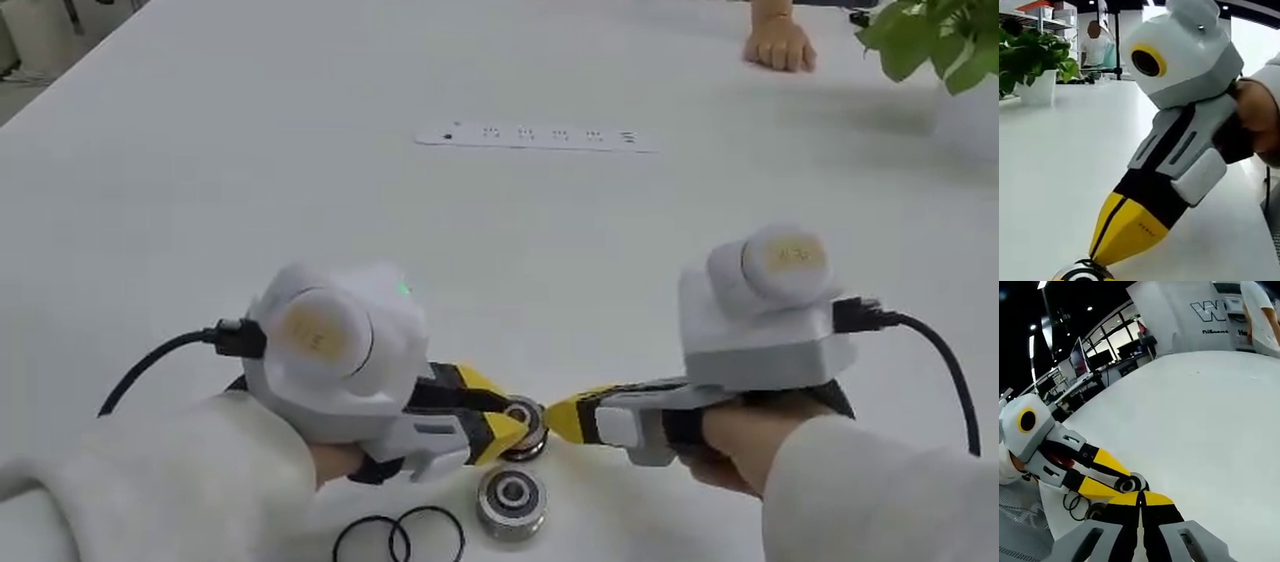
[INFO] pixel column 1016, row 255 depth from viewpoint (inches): 5.3
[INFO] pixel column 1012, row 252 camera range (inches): 5.4
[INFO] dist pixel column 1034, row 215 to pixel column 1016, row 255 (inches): 2.2
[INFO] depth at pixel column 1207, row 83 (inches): 5.2
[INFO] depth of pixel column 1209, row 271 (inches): 5.8
